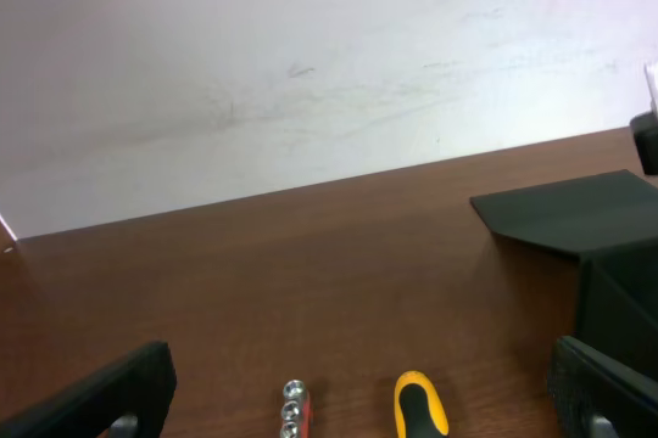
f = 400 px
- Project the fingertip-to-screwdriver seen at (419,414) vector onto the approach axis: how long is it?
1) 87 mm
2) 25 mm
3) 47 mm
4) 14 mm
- 1) 87 mm
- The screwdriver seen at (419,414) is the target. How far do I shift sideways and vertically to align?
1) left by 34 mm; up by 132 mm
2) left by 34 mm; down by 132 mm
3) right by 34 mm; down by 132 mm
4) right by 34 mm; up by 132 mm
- 3) right by 34 mm; down by 132 mm
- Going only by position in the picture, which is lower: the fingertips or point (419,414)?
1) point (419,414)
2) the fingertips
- 1) point (419,414)
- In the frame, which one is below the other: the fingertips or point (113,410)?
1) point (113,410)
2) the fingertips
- 1) point (113,410)
